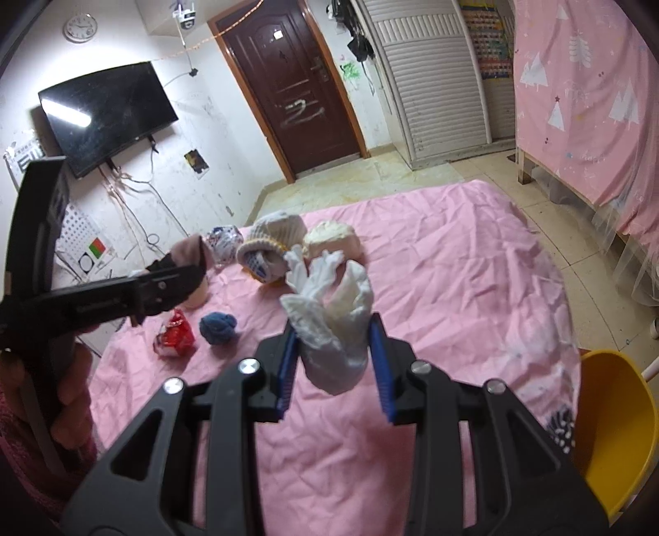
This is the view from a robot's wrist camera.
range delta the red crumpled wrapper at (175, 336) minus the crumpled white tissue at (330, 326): 11.7 centimeters
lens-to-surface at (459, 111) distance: 152.9 centimeters
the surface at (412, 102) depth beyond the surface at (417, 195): 125.2 centimeters
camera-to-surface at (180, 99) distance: 142.1 centimeters
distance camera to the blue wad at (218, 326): 20.9 centimeters
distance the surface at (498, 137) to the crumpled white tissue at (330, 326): 236.9 centimeters
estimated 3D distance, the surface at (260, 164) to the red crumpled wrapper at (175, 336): 257.3 centimeters
